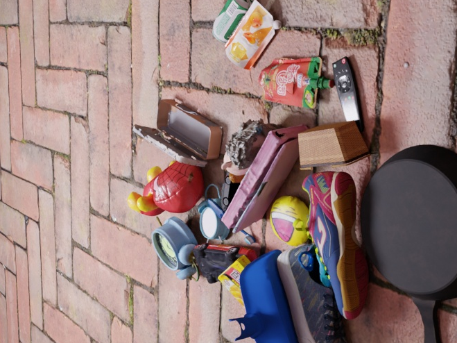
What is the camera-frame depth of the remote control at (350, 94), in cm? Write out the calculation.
Edges: (342, 57), (362, 131)
True size across the view ~ 12.3 cm
Size in pixels = sqrt((362 - 342)**2 + (131 - 57)**2) = 77 px
Focal length ~ 640 px
Distance = focal length * true size / size in pixels = 640 * 12.3 / 77 = 102.2 cm
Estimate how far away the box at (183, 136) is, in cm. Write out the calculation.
Edges: (136, 124), (204, 166)
True size across the view ~ 17.2 cm
Size in pixels = sqrt((204 - 136)**2 + (166 - 124)**2) = 80 px
Distance = focal length * true size / size in pixels = 640 * 17.2 / 80 = 137.6 cm
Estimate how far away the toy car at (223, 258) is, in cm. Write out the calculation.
Edges: (192, 251), (258, 255)
True size across the view ~ 13.2 cm
Size in pixels = sqrt((258 - 192)**2 + (255 - 251)**2) = 66 px
Distance = focal length * true size / size in pixels = 640 * 13.2 / 66 = 128.0 cm
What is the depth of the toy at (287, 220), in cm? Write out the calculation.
Edges: (290, 195), (290, 246)
True size across the view ~ 9.0 cm
Size in pixels = 246 - 195 = 51 px
Distance = focal length * true size / size in pixels = 640 * 9.0 / 51 = 112.9 cm
